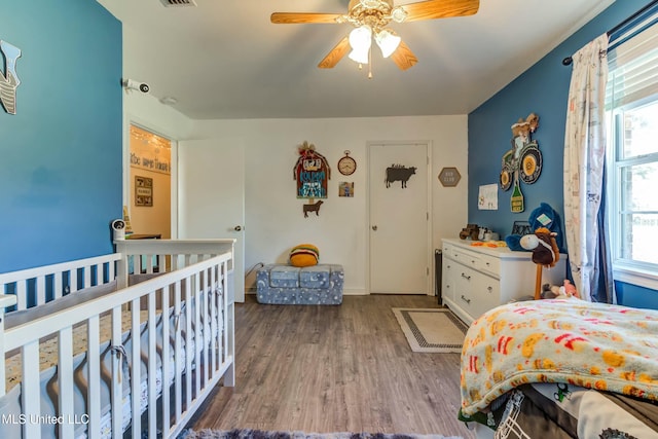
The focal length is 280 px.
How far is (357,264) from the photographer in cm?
371

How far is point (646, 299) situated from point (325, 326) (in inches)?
85.1

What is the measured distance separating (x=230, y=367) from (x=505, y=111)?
10.6ft

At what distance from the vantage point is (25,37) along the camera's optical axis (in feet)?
4.33

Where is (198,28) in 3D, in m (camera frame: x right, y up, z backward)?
(-0.87, 1.28, -1.89)

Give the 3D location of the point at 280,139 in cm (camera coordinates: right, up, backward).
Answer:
(-64, 106, -374)

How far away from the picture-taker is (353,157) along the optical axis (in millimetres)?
3693

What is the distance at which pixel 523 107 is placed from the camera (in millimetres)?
2496

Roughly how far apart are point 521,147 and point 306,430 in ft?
8.89

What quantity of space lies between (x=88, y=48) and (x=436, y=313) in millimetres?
3495

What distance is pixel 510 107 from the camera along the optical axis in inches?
106

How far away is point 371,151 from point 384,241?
118 cm

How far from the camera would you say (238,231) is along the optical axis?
11.3 feet

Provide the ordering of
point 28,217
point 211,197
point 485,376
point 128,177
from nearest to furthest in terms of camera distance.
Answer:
point 485,376
point 28,217
point 128,177
point 211,197

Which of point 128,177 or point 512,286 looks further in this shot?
point 128,177

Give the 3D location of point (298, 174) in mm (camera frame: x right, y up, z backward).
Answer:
(-396, 591, -3701)

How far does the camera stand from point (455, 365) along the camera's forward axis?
1.98 metres

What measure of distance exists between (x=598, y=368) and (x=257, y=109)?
11.5 feet

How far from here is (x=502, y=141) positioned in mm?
2857

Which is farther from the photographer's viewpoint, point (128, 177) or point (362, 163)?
point (362, 163)

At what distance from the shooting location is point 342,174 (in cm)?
370

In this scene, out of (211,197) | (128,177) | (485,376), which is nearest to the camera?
(485,376)

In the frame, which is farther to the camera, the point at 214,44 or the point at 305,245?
the point at 305,245
